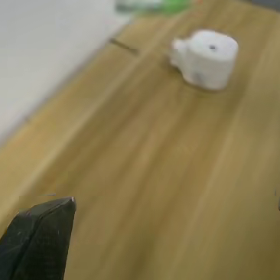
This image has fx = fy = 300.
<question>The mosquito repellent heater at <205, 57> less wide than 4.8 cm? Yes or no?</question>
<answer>No.</answer>
